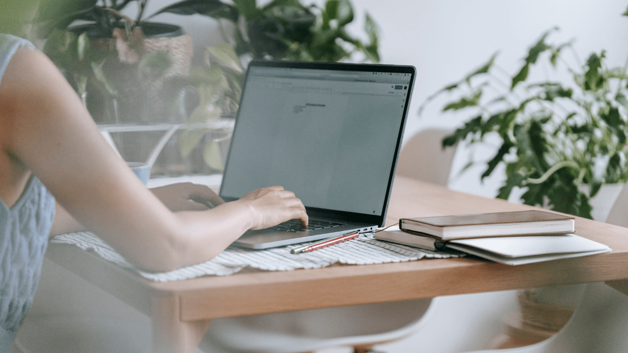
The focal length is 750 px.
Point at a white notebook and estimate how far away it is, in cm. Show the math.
Pixel: (528, 248)
Edge pixels: (447, 247), (609, 248)
Size in the image = √((609 − 447)² + (248 − 247)²) = 162 px
Actual size ≈ 17.1 cm
Depth = focal length × actual size / size in the image = 750 × 17.1 / 162 = 79.2 cm
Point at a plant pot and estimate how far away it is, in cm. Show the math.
Pixel: (127, 75)
Edge pixels: (97, 122), (180, 27)
Size in the image = √((180 − 97)² + (122 − 27)²) = 126 px
Actual size ≈ 25.9 cm
Depth = focal length × actual size / size in the image = 750 × 25.9 / 126 = 154.2 cm
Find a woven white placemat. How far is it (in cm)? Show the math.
Pixel: (267, 257)
Edge pixels: (50, 241), (458, 253)
Size in the image = √((458 − 50)² + (253 − 241)²) = 408 px
Actual size ≈ 42.5 cm
Depth = focal length × actual size / size in the image = 750 × 42.5 / 408 = 78.1 cm
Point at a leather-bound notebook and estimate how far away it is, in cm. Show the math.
Pixel: (490, 225)
Edge pixels: (400, 227), (573, 222)
Size in the image = √((573 − 400)² + (227 − 222)²) = 173 px
Actual size ≈ 19.0 cm
Depth = focal length × actual size / size in the image = 750 × 19.0 / 173 = 82.4 cm
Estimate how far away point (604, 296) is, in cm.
97.3
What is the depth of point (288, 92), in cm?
106.3
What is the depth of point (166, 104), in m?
1.550
